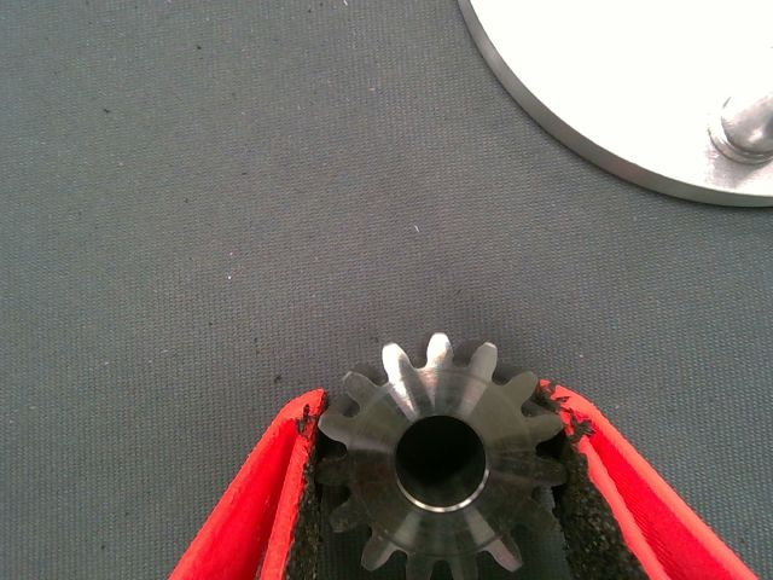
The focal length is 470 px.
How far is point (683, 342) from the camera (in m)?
0.10
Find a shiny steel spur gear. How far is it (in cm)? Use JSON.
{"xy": [441, 470], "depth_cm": 7.9}
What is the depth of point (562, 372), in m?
0.10
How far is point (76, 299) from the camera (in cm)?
10.4
